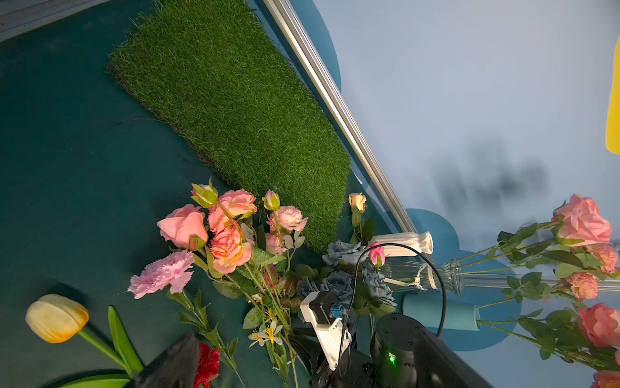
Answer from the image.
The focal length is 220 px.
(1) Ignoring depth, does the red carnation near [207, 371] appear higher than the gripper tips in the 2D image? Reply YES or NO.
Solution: NO
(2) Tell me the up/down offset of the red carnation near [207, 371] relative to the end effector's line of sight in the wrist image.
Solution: 20.7 cm down
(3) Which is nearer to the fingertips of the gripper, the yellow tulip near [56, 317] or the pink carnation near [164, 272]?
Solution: the pink carnation
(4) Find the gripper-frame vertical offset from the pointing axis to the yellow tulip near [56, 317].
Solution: 8.8 cm down
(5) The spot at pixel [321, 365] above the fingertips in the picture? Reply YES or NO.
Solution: NO
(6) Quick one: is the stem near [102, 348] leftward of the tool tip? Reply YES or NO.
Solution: YES
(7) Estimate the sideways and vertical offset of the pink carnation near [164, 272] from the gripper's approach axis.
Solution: 15.5 cm left, 7.8 cm down
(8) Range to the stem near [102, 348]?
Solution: 23.1 cm
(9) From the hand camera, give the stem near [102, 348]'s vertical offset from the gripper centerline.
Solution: 14.0 cm down
